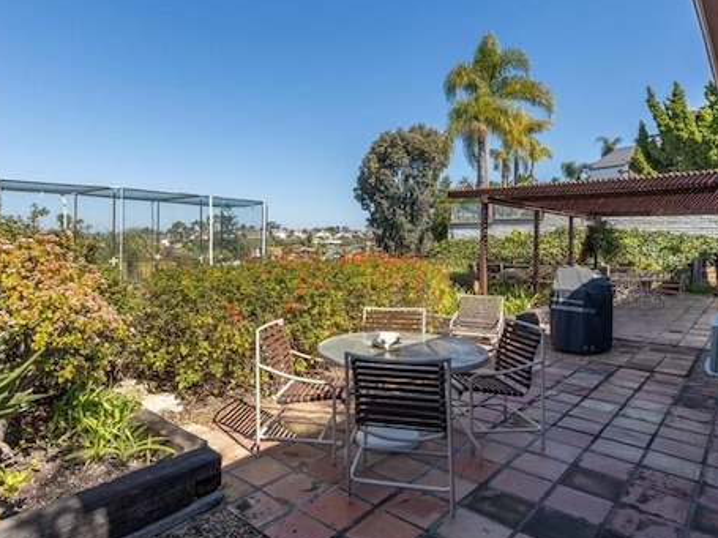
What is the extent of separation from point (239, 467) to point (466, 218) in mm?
17699

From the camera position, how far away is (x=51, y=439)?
278 centimetres

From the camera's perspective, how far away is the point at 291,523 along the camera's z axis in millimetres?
2320

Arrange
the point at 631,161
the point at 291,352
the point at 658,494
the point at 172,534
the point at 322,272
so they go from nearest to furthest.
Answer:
1. the point at 172,534
2. the point at 658,494
3. the point at 291,352
4. the point at 322,272
5. the point at 631,161

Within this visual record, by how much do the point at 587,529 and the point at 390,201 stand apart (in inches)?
676

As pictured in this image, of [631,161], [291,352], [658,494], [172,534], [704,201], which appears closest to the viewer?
[172,534]

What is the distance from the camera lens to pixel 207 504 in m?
2.40

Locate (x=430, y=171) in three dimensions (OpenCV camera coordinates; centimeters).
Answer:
(294, -413, 1905)

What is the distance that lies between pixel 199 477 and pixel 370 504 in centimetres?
92

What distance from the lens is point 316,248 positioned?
9696 mm

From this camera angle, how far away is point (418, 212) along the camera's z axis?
62.5ft

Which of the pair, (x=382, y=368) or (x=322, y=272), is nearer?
(x=382, y=368)

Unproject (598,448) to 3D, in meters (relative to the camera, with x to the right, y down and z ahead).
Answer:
(1.64, 1.23, 3.25)

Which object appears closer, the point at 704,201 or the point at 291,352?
the point at 291,352

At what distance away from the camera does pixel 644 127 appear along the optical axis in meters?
22.2

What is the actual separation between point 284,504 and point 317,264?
344cm

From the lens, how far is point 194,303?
390 centimetres

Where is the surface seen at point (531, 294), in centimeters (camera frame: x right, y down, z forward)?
(396, 57, 1075)

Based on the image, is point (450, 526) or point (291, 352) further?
point (291, 352)

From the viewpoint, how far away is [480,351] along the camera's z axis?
10.5 ft

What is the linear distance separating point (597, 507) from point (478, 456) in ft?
2.34

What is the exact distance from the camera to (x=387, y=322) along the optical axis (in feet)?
13.7

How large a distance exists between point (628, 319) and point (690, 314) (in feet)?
5.15
